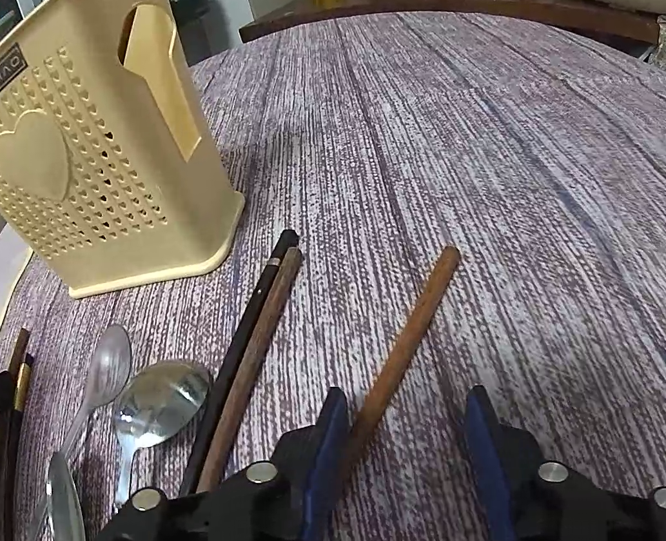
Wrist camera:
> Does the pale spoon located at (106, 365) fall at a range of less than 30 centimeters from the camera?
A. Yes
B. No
A
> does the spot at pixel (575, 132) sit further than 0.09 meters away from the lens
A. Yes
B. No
A
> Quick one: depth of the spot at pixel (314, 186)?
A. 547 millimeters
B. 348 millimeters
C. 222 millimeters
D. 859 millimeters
C
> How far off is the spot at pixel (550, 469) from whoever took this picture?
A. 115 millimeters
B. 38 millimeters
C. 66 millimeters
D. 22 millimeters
C
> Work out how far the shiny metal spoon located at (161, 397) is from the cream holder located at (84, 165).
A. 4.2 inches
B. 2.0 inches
A
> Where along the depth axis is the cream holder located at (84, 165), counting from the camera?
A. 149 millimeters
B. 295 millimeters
A
